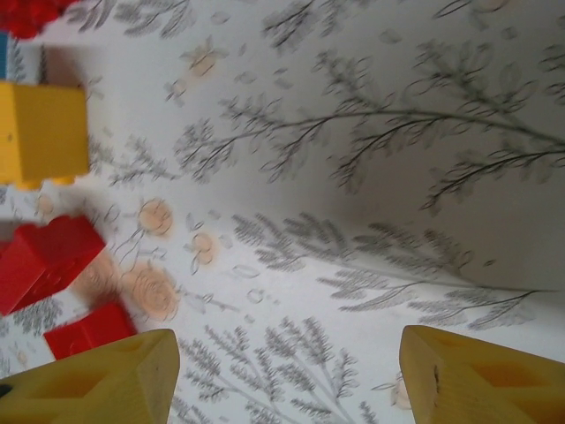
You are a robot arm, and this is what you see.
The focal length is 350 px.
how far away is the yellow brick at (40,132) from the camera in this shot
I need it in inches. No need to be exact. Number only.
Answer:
5
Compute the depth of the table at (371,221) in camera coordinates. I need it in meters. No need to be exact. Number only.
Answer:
0.12
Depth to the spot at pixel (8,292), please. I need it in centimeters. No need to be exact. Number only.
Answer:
16
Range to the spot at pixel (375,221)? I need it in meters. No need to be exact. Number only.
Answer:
0.12
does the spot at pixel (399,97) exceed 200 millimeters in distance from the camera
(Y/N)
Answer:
N
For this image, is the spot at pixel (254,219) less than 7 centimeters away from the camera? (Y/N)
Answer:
N
